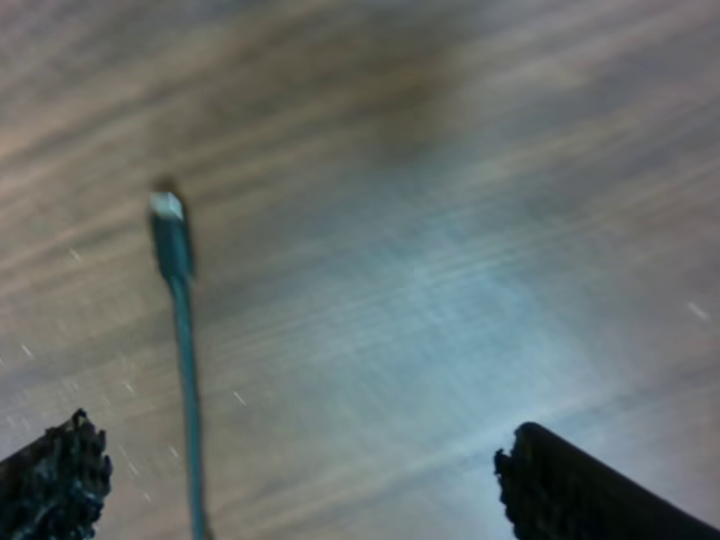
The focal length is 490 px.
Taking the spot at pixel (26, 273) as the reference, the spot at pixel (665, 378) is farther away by 2.9 centimetres.
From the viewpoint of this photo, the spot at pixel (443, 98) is 13.2 centimetres away.
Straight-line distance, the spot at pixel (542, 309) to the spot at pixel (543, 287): 0.9 centimetres.
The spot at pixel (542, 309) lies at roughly 16.5 centimetres from the camera.
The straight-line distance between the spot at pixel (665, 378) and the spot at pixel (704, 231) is 5.6 centimetres.
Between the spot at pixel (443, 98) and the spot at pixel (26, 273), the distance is 14.3 centimetres.
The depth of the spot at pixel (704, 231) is 15.5 centimetres.
